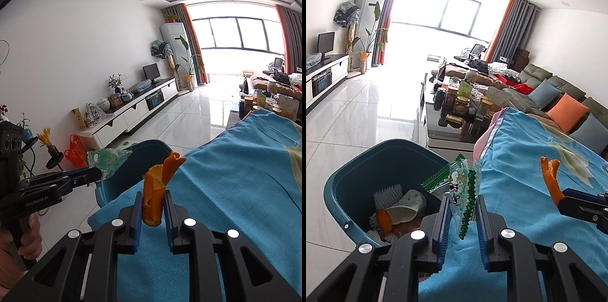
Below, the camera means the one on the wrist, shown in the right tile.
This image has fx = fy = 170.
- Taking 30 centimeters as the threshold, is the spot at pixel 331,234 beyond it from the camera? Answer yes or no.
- Yes
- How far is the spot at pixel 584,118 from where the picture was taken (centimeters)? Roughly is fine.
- 137 centimeters
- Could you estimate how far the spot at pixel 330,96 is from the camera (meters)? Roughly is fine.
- 1.50 meters
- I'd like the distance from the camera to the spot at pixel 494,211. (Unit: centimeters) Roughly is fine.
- 16 centimeters
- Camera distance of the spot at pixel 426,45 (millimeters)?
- 3672 millimeters
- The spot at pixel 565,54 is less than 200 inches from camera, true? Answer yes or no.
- Yes
